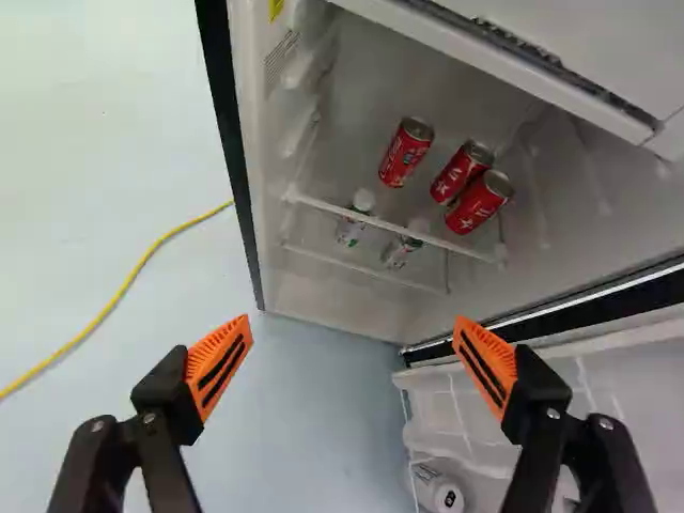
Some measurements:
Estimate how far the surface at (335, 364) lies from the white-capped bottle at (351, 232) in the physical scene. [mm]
360
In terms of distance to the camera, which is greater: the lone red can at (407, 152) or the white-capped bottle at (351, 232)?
white-capped bottle
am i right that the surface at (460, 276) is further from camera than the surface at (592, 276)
Yes
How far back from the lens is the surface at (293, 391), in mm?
622
